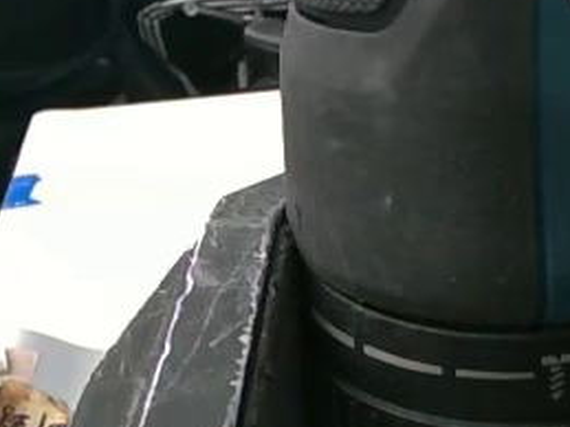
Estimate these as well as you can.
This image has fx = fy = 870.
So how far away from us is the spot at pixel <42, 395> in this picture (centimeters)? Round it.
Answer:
23 cm.
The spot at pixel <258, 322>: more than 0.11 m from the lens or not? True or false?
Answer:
False.
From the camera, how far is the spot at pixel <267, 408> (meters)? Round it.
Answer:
0.07 m.
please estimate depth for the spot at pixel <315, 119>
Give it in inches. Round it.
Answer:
3 in.
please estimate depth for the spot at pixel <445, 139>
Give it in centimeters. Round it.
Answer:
6 cm.
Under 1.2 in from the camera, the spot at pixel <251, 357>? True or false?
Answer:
False.
